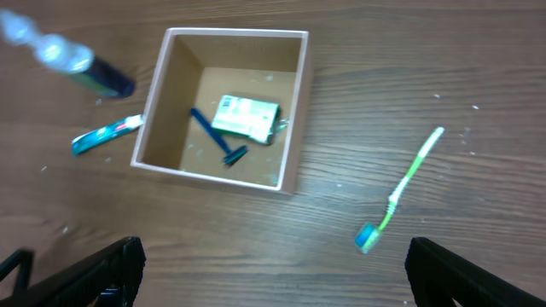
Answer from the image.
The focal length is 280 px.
fingertip plane to the green toothbrush = 7.8 inches
the green toothbrush L/R = right
